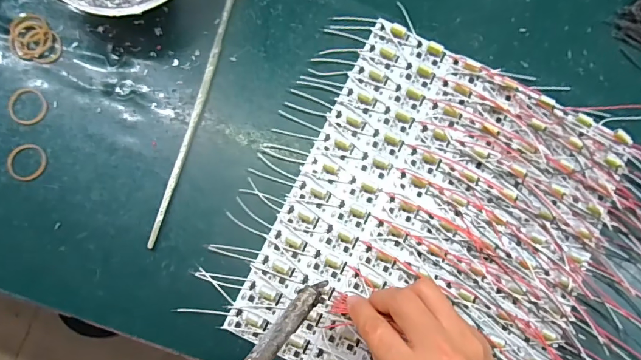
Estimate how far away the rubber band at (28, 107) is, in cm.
32.2
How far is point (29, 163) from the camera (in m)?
0.32
